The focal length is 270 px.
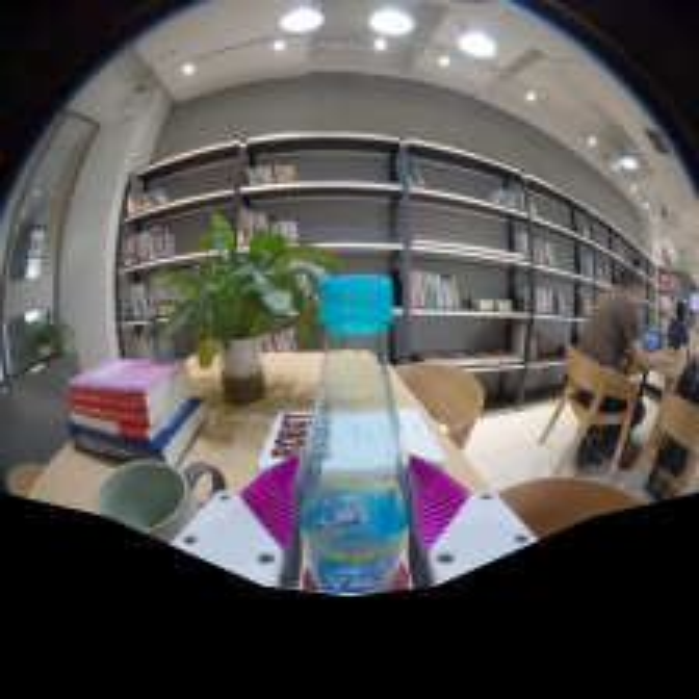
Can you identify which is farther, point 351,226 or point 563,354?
point 563,354

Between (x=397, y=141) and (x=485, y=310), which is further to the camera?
(x=485, y=310)

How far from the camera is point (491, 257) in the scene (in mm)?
1659

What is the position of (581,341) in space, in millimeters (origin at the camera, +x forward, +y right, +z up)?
(1121, 1316, 39)

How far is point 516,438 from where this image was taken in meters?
1.58

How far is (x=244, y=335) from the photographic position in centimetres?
51.6

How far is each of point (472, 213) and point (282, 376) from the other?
6.604 ft

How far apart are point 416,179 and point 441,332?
118.1 cm

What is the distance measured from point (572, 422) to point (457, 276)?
5.232 feet

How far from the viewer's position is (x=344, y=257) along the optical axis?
1869 mm

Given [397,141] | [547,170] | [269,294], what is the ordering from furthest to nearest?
[547,170], [397,141], [269,294]

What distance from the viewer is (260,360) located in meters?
0.54

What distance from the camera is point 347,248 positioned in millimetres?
1632

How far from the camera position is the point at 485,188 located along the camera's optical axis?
181.8 centimetres

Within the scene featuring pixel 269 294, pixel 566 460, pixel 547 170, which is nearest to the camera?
pixel 269 294

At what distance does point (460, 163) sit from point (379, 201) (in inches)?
31.28

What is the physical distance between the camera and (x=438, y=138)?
1709mm

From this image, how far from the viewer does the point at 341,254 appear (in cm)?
186.3

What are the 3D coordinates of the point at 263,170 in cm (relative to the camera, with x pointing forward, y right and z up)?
(151.2, -60.0, 123.0)

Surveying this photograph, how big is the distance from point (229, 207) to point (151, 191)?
2.431 ft

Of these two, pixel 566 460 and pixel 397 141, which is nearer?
pixel 566 460

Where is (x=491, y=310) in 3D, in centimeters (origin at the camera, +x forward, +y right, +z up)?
(181.5, 103.8, 28.2)

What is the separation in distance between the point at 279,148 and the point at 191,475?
6.876ft
